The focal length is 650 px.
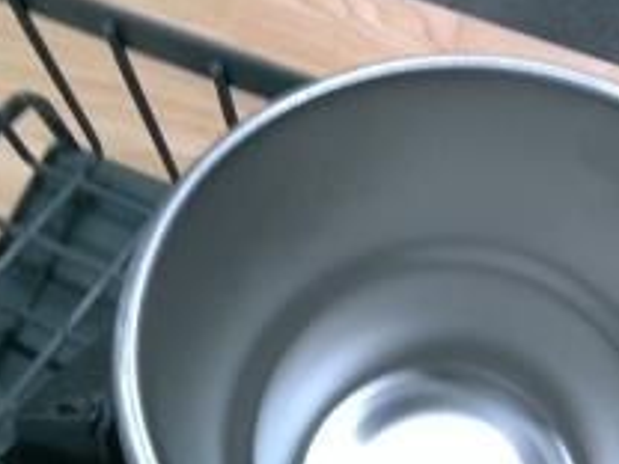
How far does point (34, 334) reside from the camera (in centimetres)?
19.5

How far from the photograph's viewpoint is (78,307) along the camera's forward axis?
0.608ft

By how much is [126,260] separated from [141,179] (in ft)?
0.081

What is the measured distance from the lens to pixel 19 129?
0.284m

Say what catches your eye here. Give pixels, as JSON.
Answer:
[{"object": "steel cup", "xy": [486, 370]}]

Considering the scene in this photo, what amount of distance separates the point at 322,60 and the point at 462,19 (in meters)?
0.068

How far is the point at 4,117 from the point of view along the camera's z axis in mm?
189

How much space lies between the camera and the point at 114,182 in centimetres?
20.5

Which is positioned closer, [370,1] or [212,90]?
[212,90]

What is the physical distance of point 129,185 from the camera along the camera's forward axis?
205mm

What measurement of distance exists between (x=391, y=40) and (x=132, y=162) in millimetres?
121

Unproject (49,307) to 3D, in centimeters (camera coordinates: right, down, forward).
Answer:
(-7.2, 2.2, 19.5)

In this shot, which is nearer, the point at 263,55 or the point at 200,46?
the point at 200,46

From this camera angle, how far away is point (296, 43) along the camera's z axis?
0.294 meters

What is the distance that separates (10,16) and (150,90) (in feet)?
0.274

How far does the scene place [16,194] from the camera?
10.44 inches

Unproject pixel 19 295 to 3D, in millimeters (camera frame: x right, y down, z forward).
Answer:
(-80, 19, 196)
